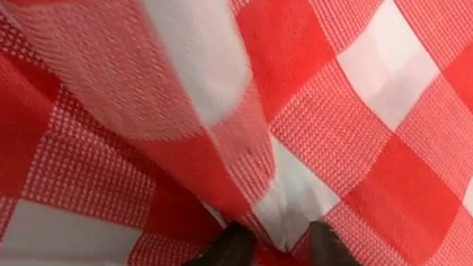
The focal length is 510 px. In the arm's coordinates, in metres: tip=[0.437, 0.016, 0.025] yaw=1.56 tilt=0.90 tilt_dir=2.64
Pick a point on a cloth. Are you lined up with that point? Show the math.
Cloth: pixel (151, 50)
Spot straight below the gripper: (287, 230)
Offset right in the picture: about -0.043 m
Offset up in the picture: about 0.047 m
Picture right, in the arm's axes = (cos(yaw), sin(yaw)) = (cos(1.56), sin(1.56)) = (0.011, 1.000)
Picture up, in the arm's axes = (-sin(yaw), cos(yaw)) = (-1.000, 0.011)
Move = offset right * picture right + offset up * picture up = -0.043 * (0.011, 1.000) + 0.047 * (-1.000, 0.011) = (-0.047, -0.042) m
Goal = tip + move = (0.437, 0.016) + (-0.047, -0.042) = (0.390, -0.026) m
Distance to move = sqrt((-0.047)^2 + (-0.042)^2) = 0.063 m
Lined up (within 0.02 m)? 0.063 >= 0.02, so no
